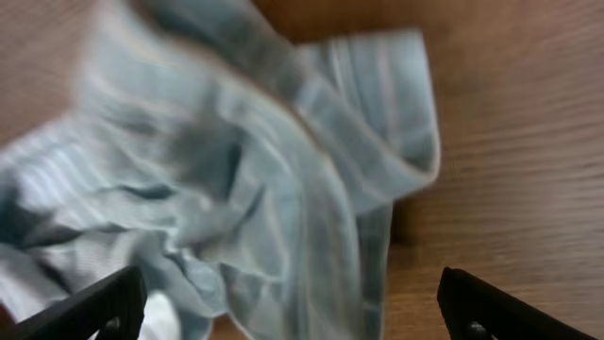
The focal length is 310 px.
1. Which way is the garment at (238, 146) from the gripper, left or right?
left
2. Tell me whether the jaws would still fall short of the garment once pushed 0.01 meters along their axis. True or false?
true
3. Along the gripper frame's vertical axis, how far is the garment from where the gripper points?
0.035 meters up
